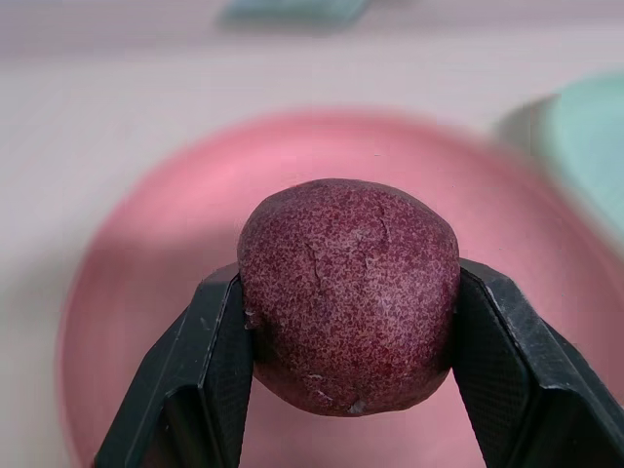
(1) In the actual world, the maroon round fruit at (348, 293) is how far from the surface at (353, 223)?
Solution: approx. 0.016 m
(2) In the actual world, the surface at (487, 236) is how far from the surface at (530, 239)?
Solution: approx. 0.017 m
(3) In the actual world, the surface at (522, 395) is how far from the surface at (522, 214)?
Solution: approx. 0.125 m
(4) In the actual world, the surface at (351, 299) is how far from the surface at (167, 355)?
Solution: approx. 0.035 m
